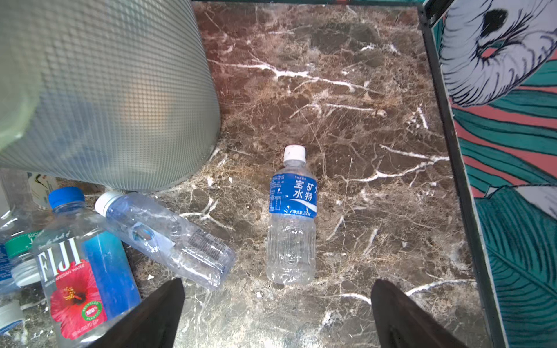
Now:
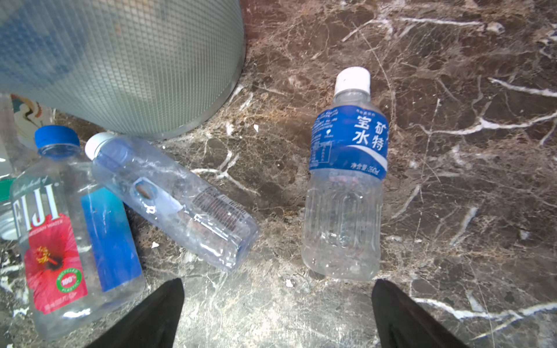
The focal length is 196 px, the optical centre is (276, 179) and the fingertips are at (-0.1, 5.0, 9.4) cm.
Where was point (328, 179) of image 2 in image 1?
[280, 220]
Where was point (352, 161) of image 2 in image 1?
[293, 209]
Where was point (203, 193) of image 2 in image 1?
[194, 234]
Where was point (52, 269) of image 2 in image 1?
[77, 303]
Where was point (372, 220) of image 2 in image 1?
[309, 244]
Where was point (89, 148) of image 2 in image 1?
[98, 204]
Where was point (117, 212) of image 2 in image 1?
[119, 253]
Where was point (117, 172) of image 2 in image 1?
[120, 220]
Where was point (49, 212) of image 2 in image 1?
[73, 259]
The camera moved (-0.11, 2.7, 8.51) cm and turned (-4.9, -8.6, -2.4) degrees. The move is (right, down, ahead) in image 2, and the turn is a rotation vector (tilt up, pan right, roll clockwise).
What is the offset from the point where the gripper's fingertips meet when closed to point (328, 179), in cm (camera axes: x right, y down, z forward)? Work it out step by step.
In image 1: (280, 220)
Lens distortion: small, but non-square pixels can throw off triangulation
Depth ≈ 14.9 cm
Right of the camera = (x - centre x) × depth / focal length = (328 - 276) × 14.9 / 196 = 4.0 cm
Down from the camera = (y - centre y) × depth / focal length = (179 - 179) × 14.9 / 196 = 0.0 cm
From the fingertips = (right, down, depth) - fingertips = (4.0, 0.0, 14.9) - (-0.1, 5.0, 9.4) = (4.1, -5.0, 5.5) cm
Would the fingertips close on that exact spot? no
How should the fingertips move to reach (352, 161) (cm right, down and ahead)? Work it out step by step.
In image 1: (293, 209)
Lens distortion: small, but non-square pixels can throw off triangulation
Depth ≈ 14.3 cm
Right of the camera = (x - centre x) × depth / focal length = (352 - 276) × 14.3 / 196 = 5.5 cm
Down from the camera = (y - centre y) × depth / focal length = (161 - 179) × 14.3 / 196 = -1.3 cm
From the fingertips = (right, down, depth) - fingertips = (5.5, -1.3, 14.3) - (-0.1, 5.0, 9.4) = (5.6, -6.3, 4.9) cm
Would the fingertips close on that exact spot? no
